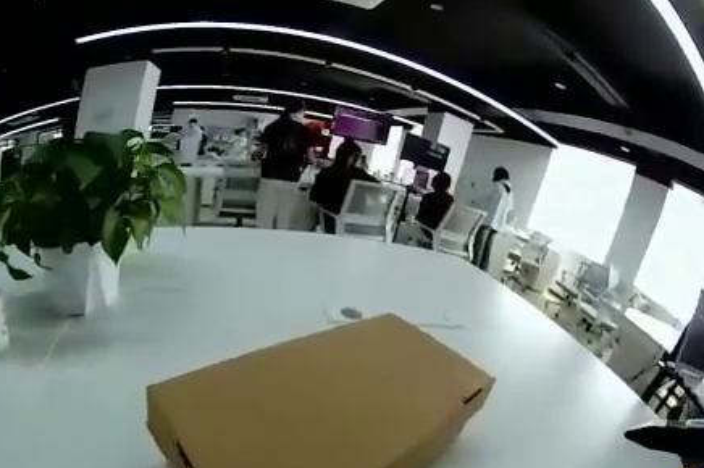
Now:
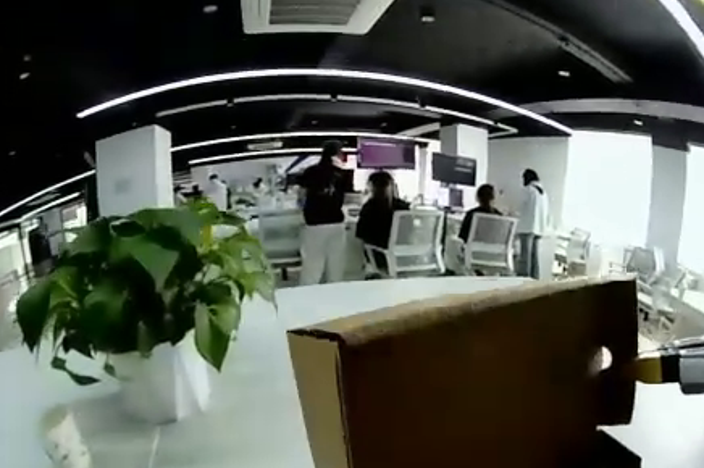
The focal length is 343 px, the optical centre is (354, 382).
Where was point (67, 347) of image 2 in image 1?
[10, 242]
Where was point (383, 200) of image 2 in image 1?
[343, 168]
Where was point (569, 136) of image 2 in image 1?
[553, 147]
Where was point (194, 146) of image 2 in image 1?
[181, 87]
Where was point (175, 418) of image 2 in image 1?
[84, 312]
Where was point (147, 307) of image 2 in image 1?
[72, 208]
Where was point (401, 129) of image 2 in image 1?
[389, 108]
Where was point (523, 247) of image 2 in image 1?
[478, 238]
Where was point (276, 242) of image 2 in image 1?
[237, 192]
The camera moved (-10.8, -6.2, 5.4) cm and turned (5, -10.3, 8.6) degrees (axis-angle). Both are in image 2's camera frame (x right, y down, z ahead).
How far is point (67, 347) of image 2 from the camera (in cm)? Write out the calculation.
Same point in image 1: (10, 242)
Lens distortion: too large to triangulate
Depth ~ 30.8 cm
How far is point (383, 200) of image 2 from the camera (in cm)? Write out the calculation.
Same point in image 1: (343, 168)
Lens distortion: too large to triangulate
Depth ~ 247.9 cm
